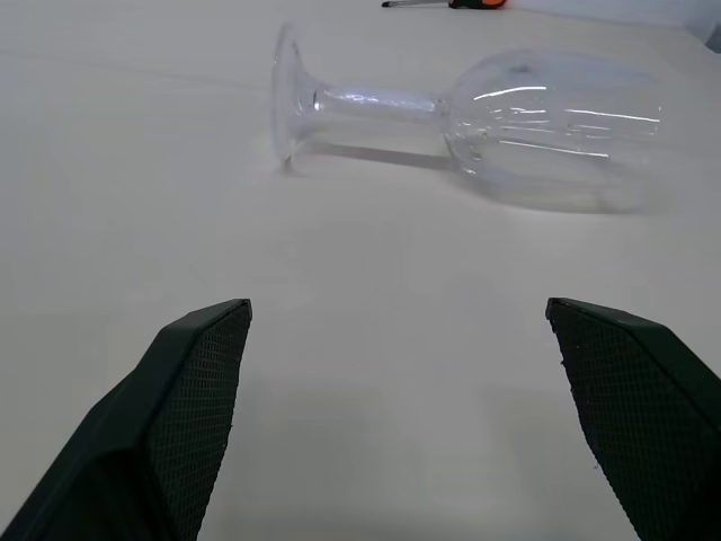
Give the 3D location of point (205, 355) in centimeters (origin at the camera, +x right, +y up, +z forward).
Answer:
(-2.5, -1.5, 7.3)

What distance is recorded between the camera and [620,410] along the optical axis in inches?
2.94

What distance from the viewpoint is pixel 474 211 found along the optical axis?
0.789 feet

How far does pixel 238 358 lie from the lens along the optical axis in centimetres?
9.3

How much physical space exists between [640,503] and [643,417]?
14 millimetres

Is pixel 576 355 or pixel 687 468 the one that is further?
pixel 576 355

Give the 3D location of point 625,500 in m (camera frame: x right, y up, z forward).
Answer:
(0.045, -0.039, 0.073)

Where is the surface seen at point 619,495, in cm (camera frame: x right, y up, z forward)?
(4.5, -3.9, 7.5)

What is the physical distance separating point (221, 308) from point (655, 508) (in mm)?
80

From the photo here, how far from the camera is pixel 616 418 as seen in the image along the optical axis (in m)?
0.076

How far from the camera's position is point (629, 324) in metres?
0.076

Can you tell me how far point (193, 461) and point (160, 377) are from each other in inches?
0.57

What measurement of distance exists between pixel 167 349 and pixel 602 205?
255mm

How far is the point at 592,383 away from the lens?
3.31 inches

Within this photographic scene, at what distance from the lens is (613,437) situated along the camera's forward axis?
7.7 centimetres

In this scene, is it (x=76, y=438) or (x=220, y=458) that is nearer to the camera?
(x=76, y=438)

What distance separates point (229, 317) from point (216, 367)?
11 mm

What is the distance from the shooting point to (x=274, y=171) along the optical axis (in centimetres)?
25.8

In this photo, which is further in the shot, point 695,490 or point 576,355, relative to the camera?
point 576,355

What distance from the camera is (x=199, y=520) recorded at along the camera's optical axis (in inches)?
2.77
